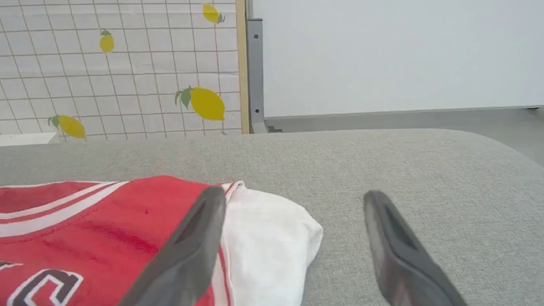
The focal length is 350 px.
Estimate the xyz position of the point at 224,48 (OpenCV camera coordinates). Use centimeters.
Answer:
(-11.0, -24.3, 82.5)

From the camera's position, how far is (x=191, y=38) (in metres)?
0.806

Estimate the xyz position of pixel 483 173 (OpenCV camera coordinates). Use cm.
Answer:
(20.8, 2.0, 33.8)

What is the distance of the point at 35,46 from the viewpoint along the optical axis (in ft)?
2.535

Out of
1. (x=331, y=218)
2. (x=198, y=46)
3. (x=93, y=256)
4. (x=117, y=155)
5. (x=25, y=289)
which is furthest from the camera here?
(x=198, y=46)

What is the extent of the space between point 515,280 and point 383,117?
3.333 feet

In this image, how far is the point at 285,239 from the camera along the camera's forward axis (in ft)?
0.681

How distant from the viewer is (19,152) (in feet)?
1.200

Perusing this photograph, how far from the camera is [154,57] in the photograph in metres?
0.817

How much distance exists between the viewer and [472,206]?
0.287 m

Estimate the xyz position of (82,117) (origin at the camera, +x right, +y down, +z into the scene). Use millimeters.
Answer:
(-464, -86, 866)

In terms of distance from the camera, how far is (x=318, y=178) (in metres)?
0.315

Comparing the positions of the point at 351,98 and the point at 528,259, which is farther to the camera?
the point at 351,98

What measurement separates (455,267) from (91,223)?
0.781ft

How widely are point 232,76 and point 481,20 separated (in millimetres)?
788

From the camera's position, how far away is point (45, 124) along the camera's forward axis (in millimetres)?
865

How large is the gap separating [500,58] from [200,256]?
4.390 ft

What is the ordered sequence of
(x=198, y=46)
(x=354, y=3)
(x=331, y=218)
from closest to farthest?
(x=331, y=218)
(x=198, y=46)
(x=354, y=3)

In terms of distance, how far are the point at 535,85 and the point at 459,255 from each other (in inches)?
50.49

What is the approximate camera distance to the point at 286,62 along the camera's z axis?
105.1 centimetres

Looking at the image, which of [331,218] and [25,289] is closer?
[25,289]

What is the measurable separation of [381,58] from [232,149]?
85.6 centimetres

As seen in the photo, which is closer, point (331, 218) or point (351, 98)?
point (331, 218)
